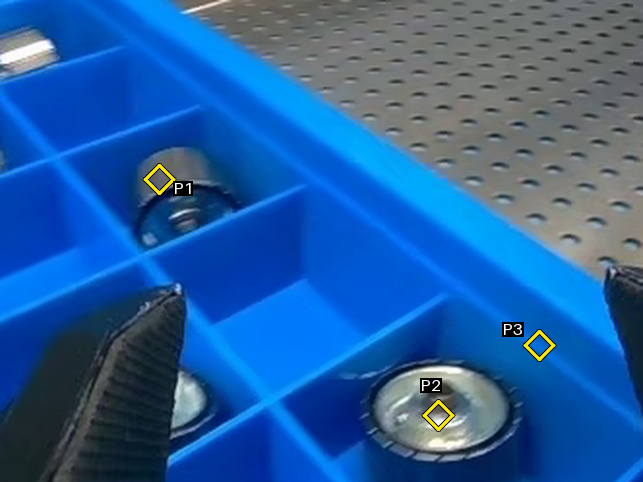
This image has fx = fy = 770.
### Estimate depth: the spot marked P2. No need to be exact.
6 inches

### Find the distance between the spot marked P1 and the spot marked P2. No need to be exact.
4 inches

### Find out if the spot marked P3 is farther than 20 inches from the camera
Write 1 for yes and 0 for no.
0

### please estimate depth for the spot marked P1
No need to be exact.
9 inches

